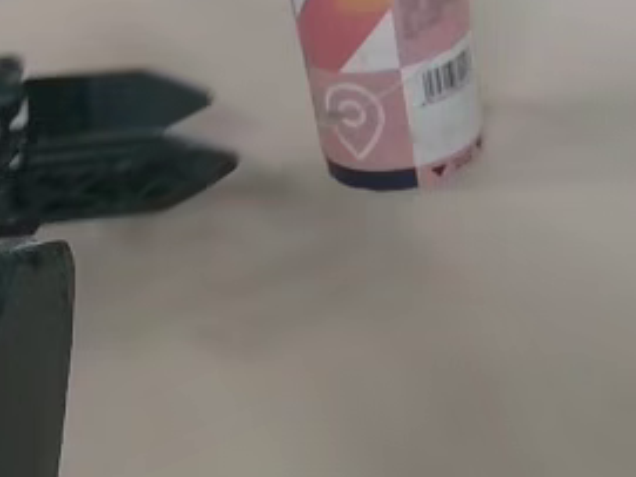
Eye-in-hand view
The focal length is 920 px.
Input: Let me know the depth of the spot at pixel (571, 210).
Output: About 30.9 centimetres
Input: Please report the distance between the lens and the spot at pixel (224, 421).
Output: About 25.9 centimetres
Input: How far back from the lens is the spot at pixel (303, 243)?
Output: About 32.3 centimetres
